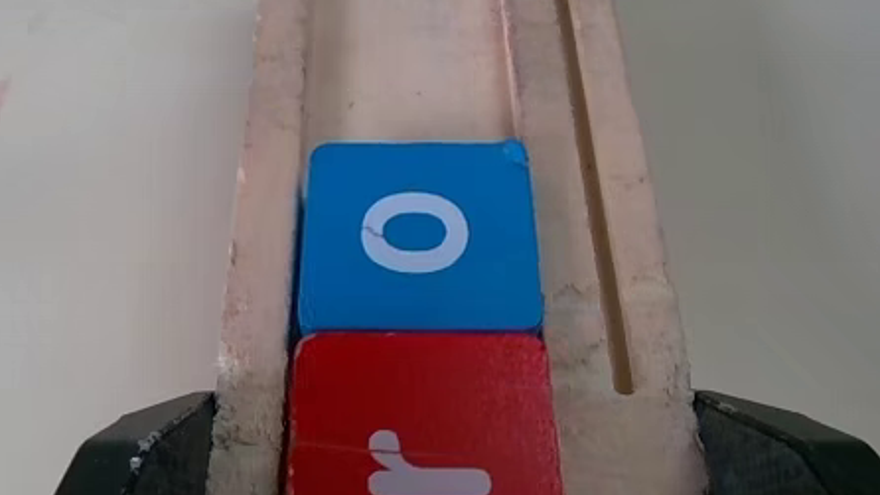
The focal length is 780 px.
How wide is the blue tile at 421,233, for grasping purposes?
0.031 m
